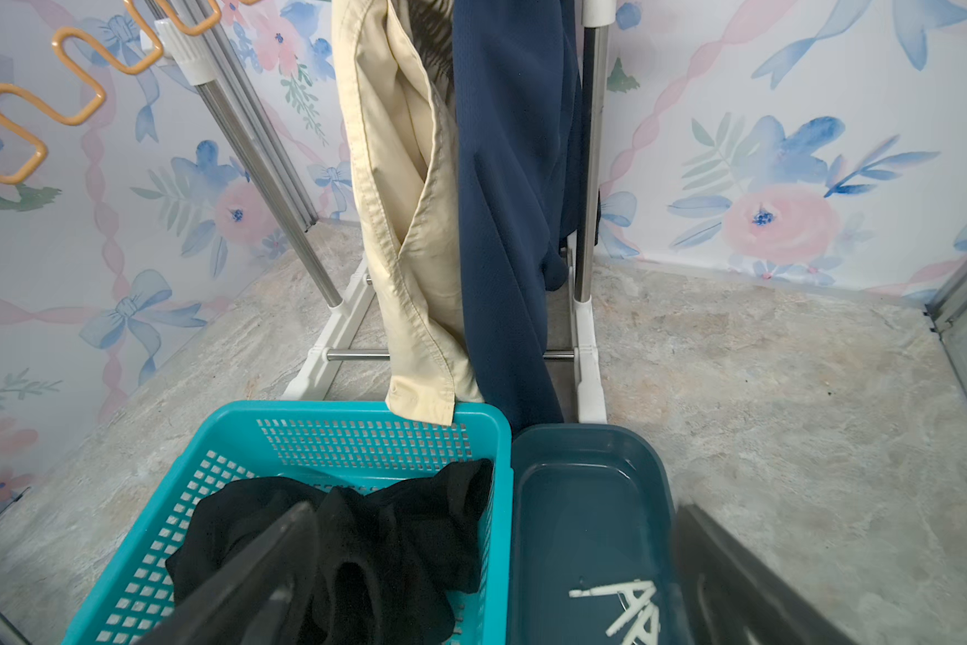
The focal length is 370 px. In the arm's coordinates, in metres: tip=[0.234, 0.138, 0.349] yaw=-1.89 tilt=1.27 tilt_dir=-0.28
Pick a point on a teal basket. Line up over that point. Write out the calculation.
Teal basket: at (363, 410)
Where the gripper would land: below the image
Gap right in the image ≈ -0.184 m
Gap up in the image ≈ 0.188 m
Image right, in the arm's axes = (cos(yaw), sin(yaw)) = (cos(-1.89), sin(-1.89)) = (-0.314, -0.949)
Image up, in the arm's axes = (-sin(yaw), cos(yaw)) = (0.949, -0.314)
Move = gap right · image right + gap up · image up = -0.184 · (-0.314, -0.949) + 0.188 · (0.949, -0.314) = (0.236, 0.116) m
Target = tip + move = (0.234, 0.138) + (0.236, 0.116) = (0.470, 0.254) m
Length of the move = √(0.236² + 0.116²) = 0.263 m
Lined up already (within 0.02 m)? 0.263 ≥ 0.02, so no
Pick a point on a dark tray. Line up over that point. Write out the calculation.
Dark tray: at (587, 499)
Where the gripper would land: below the image
Gap right in the image ≈ 0.049 m
Gap up in the image ≈ 0.131 m
Image right, in the arm's axes = (cos(yaw), sin(yaw)) = (cos(-1.89), sin(-1.89)) = (-0.314, -0.949)
Image up, in the arm's axes = (-sin(yaw), cos(yaw)) = (0.949, -0.314)
Move = gap right · image right + gap up · image up = 0.049 · (-0.314, -0.949) + 0.131 · (0.949, -0.314) = (0.109, -0.088) m
Target = tip + move = (0.234, 0.138) + (0.109, -0.088) = (0.343, 0.050) m
Length of the move = √(0.109² + (-0.088)²) = 0.140 m
Lined up already (within 0.02 m)? 0.140 ≥ 0.02, so no
